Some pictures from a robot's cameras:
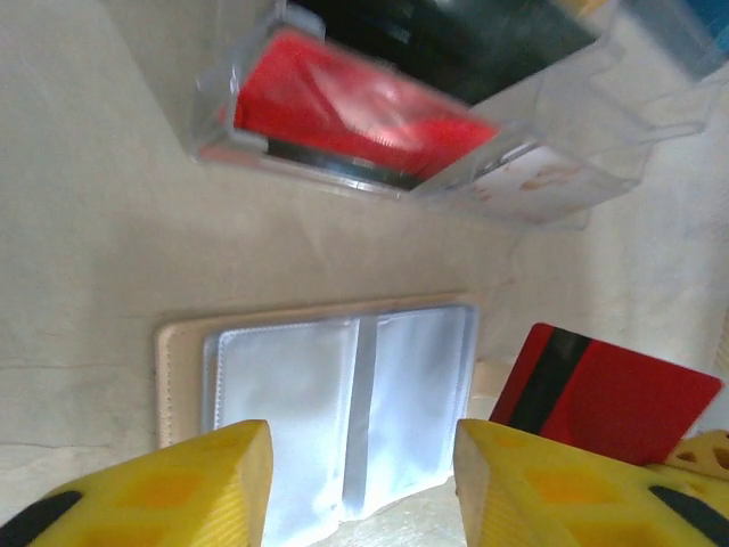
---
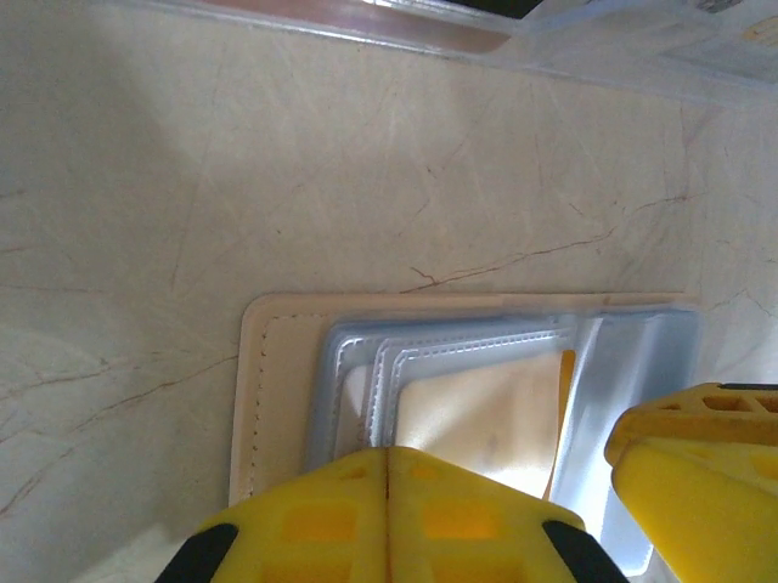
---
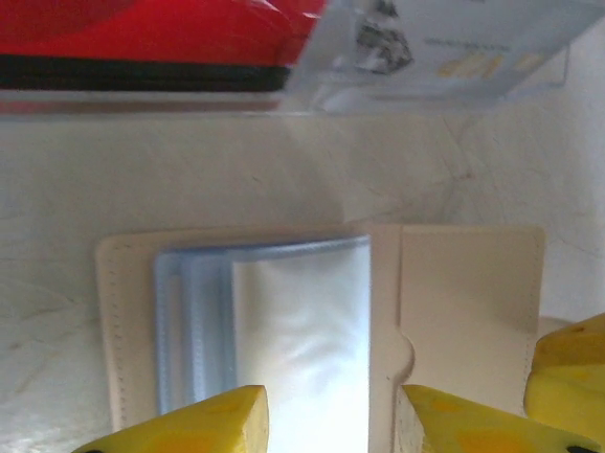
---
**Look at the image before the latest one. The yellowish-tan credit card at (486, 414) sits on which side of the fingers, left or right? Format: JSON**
{"value": "right"}

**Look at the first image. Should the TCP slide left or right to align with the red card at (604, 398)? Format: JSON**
{"value": "right"}

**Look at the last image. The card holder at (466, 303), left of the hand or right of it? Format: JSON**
{"value": "right"}

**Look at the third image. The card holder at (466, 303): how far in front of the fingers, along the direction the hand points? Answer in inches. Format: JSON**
{"value_in": 2.9}

